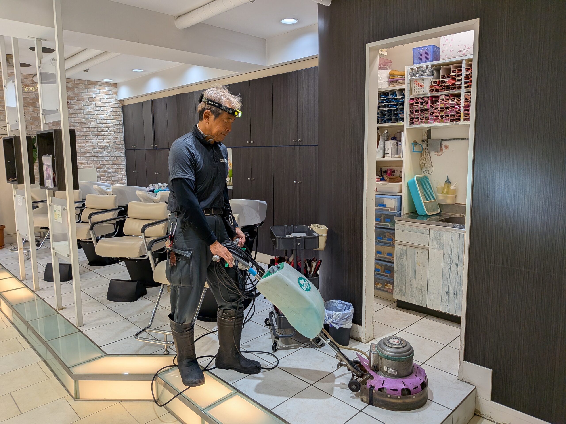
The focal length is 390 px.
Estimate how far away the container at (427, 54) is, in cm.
324.6
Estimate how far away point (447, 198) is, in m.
3.42
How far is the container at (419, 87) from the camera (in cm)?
320.2
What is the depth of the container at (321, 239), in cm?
278.5
